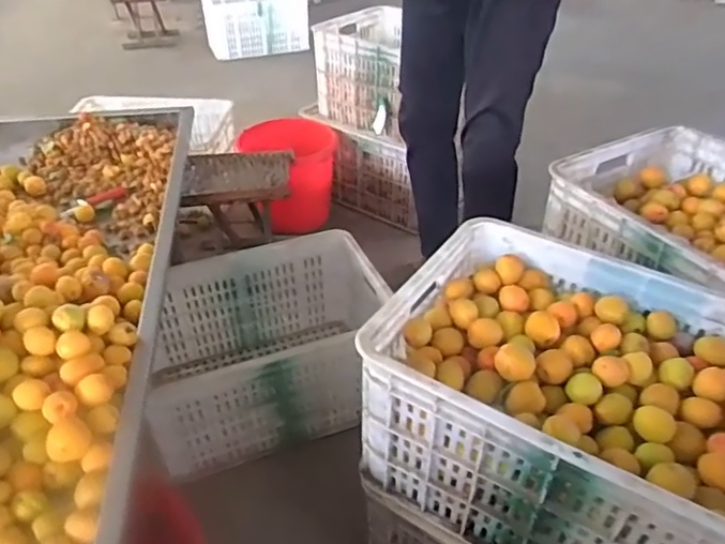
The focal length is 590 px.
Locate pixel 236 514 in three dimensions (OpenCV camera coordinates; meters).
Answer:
(-0.248, 0.475, 1.128)

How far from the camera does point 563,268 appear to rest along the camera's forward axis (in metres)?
0.881

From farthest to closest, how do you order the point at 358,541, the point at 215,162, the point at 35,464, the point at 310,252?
the point at 215,162 → the point at 310,252 → the point at 358,541 → the point at 35,464

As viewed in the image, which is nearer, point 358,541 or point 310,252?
point 358,541

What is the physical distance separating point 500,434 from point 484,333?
182mm

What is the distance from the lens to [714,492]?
625mm

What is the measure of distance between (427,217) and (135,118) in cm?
79.5

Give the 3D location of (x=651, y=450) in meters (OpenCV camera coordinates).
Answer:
(0.332, 0.206, 0.676)

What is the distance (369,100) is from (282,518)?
47.63 inches

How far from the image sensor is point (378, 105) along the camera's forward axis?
1.791m

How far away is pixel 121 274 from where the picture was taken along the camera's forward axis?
101.2 centimetres

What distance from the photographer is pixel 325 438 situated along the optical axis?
1259 millimetres

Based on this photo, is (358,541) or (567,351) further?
(358,541)

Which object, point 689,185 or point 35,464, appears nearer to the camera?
point 35,464

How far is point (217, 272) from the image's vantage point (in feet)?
4.446

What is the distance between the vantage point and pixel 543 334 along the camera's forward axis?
0.790 m

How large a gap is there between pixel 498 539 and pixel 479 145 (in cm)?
78.2

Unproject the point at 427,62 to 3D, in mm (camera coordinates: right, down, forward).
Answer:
(143, -459, 1349)

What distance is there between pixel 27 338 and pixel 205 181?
890mm

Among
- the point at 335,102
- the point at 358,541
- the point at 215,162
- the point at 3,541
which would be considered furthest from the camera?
the point at 335,102

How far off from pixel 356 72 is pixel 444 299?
112.9 cm

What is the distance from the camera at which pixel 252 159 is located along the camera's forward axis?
1.723 m

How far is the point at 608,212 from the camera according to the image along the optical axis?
3.289ft
